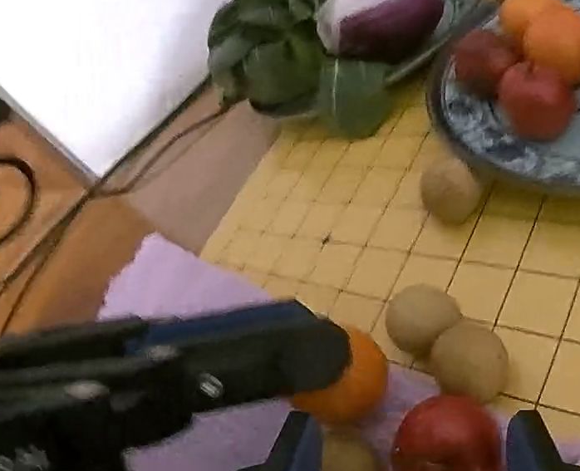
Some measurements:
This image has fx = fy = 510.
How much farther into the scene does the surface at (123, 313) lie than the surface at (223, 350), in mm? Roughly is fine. 193 mm
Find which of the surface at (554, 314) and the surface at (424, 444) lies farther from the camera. the surface at (554, 314)
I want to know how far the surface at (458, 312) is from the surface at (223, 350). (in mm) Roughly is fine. 80 mm
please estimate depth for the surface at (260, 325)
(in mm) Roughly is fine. 129 mm
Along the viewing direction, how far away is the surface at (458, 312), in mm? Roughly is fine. 155 mm
